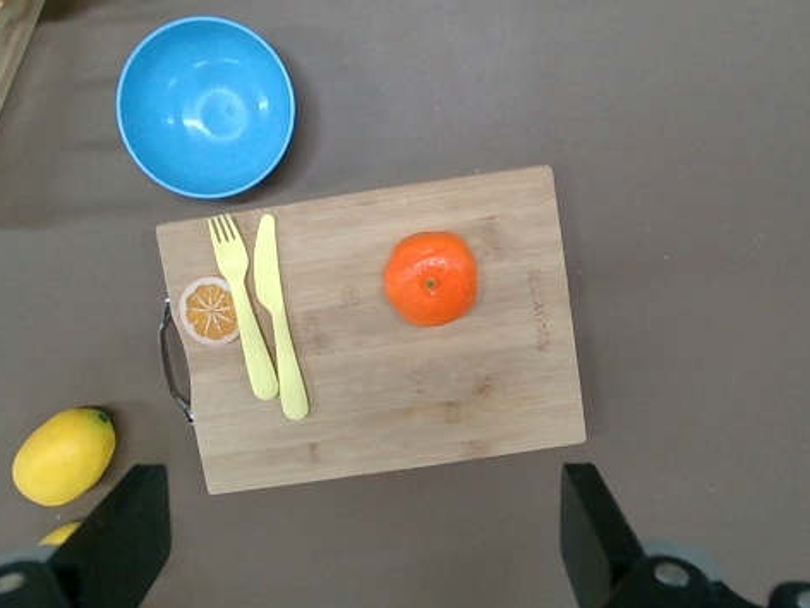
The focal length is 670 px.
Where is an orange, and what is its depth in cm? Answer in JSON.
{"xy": [431, 279], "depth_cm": 49.0}
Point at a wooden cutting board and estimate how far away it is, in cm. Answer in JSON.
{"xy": [405, 395], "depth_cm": 56.1}
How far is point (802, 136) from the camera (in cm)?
55.0
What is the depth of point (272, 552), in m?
0.59
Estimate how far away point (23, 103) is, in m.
0.55
